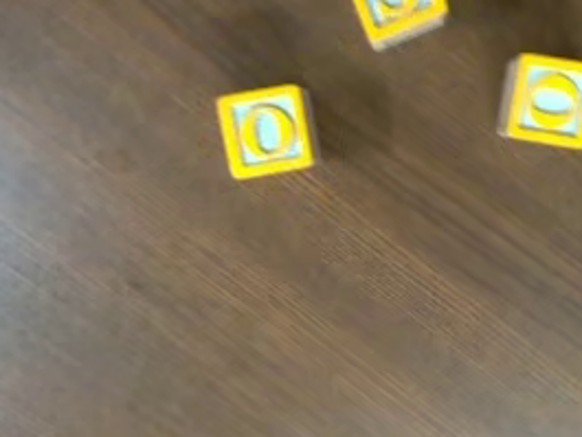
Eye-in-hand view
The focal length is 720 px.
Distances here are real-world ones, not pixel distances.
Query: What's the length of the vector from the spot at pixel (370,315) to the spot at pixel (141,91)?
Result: 0.131 metres
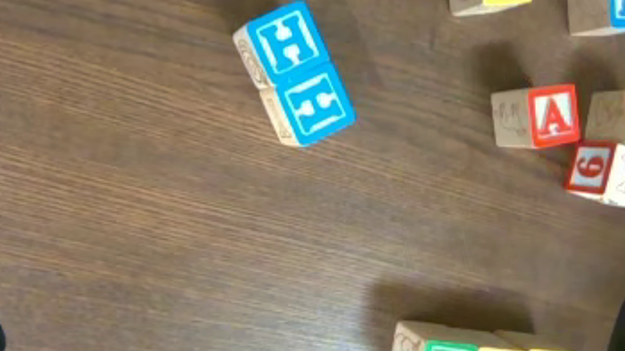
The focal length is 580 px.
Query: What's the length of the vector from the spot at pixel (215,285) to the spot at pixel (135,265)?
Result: 0.040 metres
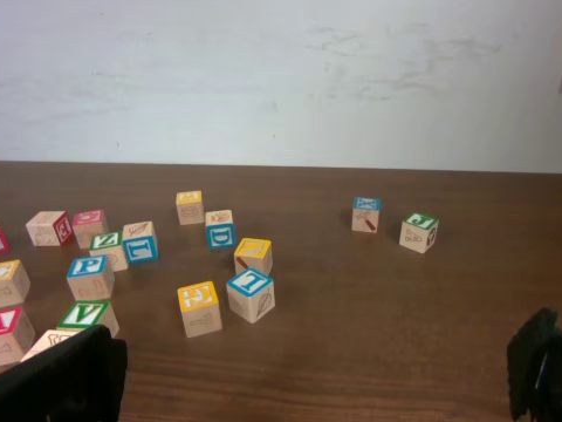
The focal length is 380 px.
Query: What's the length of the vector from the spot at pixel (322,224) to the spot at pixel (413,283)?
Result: 0.144 metres
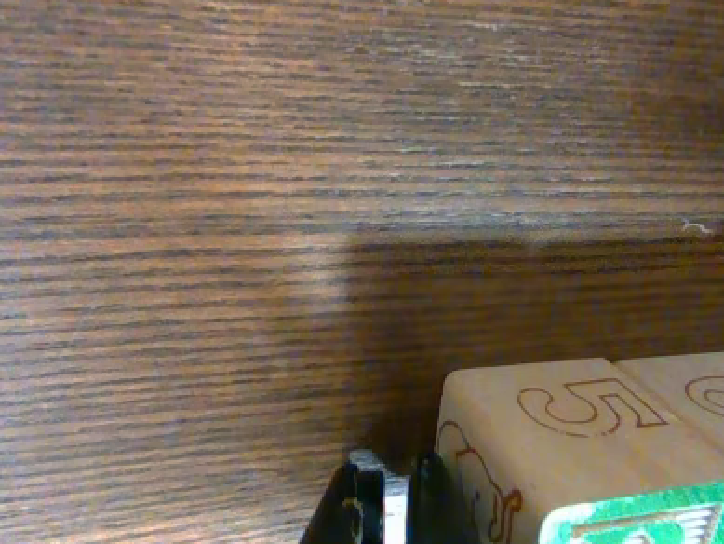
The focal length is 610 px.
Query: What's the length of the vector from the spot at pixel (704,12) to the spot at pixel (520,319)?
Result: 0.051 metres
